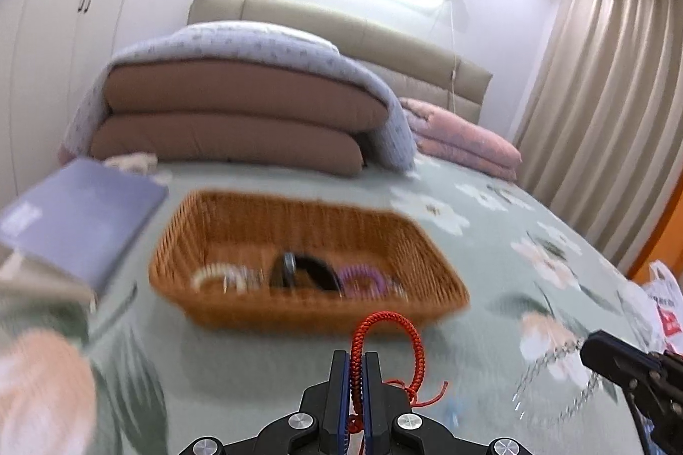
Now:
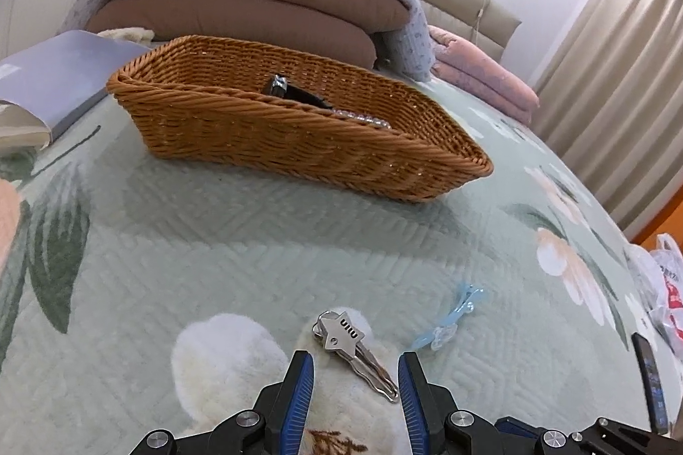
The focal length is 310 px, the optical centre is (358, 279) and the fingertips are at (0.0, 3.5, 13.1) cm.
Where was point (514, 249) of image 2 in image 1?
[498, 348]
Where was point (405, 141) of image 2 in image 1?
[394, 307]
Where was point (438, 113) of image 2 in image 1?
[422, 241]
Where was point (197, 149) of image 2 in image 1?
[232, 322]
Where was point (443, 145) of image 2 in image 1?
[427, 279]
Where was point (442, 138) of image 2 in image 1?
[425, 269]
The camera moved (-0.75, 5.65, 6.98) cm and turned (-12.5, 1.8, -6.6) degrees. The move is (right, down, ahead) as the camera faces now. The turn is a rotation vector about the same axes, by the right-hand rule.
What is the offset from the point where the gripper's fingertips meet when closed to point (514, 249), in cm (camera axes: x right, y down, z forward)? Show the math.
Match in image 1: (498, 348)
Lens distortion: too large to triangulate
Depth ≈ 28.3 cm
Right of the camera ≈ 15.6 cm
Down from the camera ≈ -3.1 cm
Offset = (right, down, depth) − fingertips = (15.6, -3.1, 28.3) − (0.0, 3.5, 13.1) = (15.6, -6.6, 15.2) cm
Would the fingertips close on that exact spot? no
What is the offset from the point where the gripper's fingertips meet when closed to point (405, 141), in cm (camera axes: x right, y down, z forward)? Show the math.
Match in image 1: (394, 307)
Lens distortion: too large to triangulate
Depth ≈ 17.3 cm
Right of the camera ≈ 2.8 cm
Down from the camera ≈ -8.3 cm
Offset = (right, down, depth) − fingertips = (2.8, -8.3, 17.3) − (0.0, 3.5, 13.1) = (2.8, -11.8, 4.2) cm
Would the fingertips close on that exact spot? no
